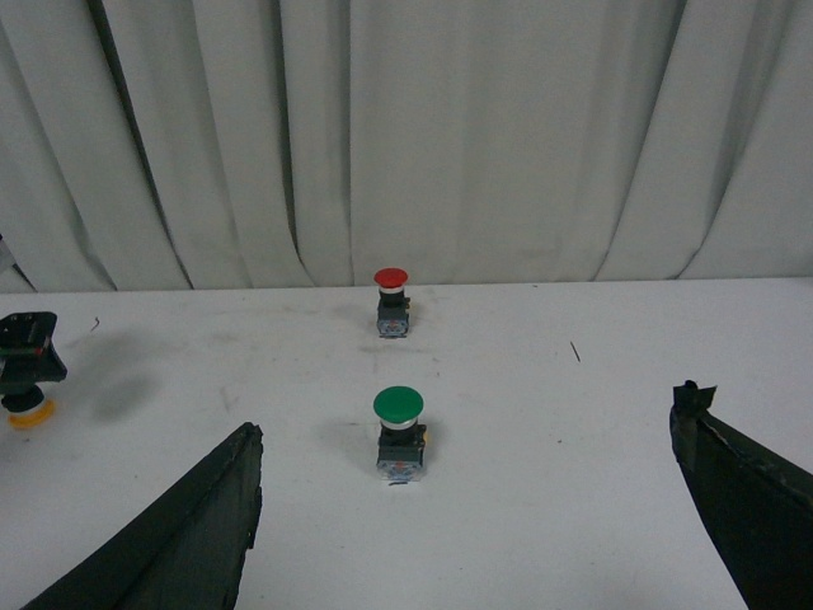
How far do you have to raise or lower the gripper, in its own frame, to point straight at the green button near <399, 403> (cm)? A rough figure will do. 19 cm down.
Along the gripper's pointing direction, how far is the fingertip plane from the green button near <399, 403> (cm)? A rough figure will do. 23 cm.
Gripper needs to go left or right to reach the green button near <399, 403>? Left.
